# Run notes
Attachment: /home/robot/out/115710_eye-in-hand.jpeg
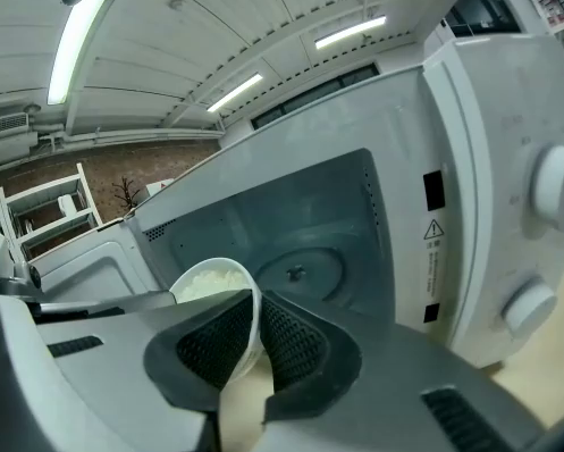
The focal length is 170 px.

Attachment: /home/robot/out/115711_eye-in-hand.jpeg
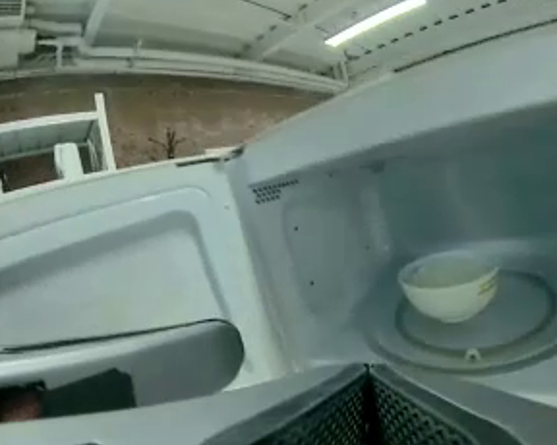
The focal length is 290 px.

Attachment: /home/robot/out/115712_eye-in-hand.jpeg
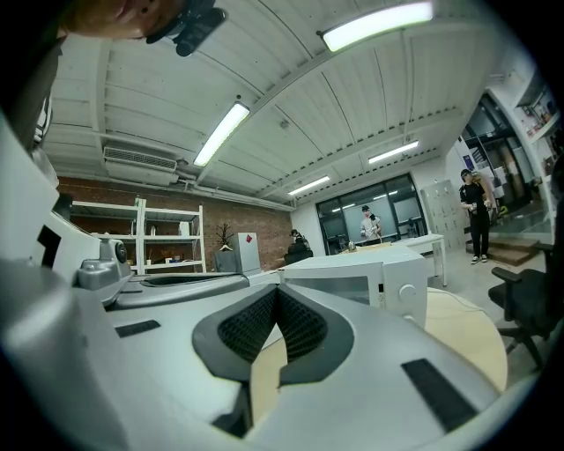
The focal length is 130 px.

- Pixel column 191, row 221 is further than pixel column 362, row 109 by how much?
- Just about 100.0 centimeters.
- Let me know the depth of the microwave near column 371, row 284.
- It's 28.1 centimeters away.
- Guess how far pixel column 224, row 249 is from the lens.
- Looks like 255.0 centimeters.
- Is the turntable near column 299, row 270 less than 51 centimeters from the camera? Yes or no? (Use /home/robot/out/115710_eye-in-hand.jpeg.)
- yes
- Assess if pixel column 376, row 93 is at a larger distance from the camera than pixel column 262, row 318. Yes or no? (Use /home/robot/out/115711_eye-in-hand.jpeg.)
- no
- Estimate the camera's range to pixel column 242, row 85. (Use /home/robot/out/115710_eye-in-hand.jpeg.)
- Maybe 223.2 centimeters.
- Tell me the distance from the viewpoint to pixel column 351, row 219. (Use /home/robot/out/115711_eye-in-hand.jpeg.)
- The camera is 39.6 centimeters from pixel column 351, row 219.
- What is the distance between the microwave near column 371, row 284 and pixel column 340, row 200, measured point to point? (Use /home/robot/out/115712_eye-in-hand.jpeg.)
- Roughly 488.1 centimeters.
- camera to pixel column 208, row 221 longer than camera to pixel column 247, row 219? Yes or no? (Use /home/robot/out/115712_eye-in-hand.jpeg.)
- no
